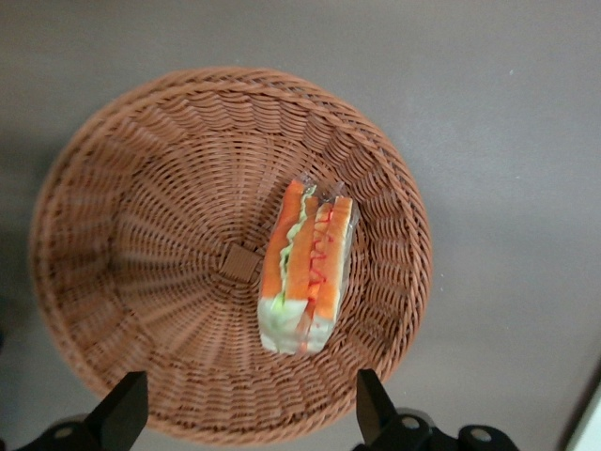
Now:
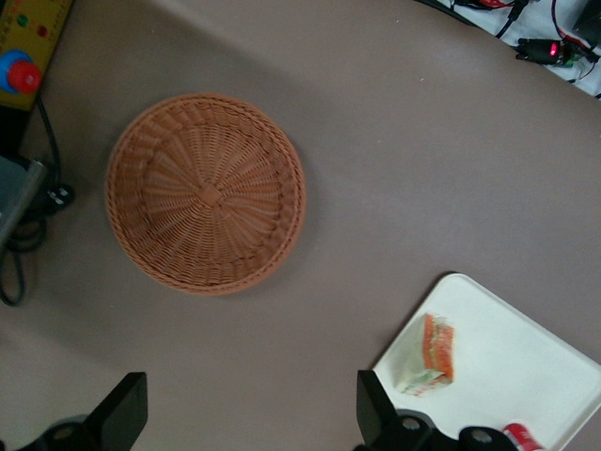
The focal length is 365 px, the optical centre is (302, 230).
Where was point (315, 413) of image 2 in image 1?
out of view
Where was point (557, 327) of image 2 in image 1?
out of view
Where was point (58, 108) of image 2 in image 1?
out of view
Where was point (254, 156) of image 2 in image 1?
[298, 168]
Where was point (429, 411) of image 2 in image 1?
out of view
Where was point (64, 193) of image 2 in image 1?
out of view
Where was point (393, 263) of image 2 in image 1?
[574, 273]
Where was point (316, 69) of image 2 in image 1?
out of view
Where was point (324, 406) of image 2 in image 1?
out of view
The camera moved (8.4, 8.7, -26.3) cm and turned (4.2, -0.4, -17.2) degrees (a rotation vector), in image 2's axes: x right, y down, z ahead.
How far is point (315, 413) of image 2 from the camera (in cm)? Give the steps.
Match in image 1: out of view, so can't triangulate
Estimated depth ≈ 64.1 cm
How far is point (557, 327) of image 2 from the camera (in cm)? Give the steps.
Match in image 1: out of view, so can't triangulate
Estimated depth ≈ 62.1 cm
